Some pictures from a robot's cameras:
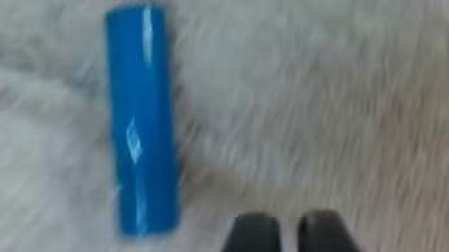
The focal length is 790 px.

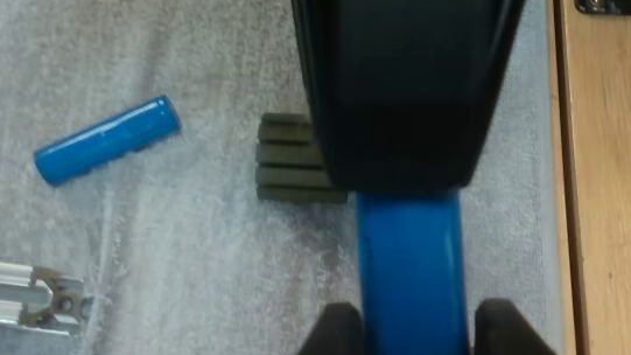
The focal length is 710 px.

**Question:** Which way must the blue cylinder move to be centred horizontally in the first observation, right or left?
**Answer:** right

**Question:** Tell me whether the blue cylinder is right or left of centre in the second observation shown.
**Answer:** left

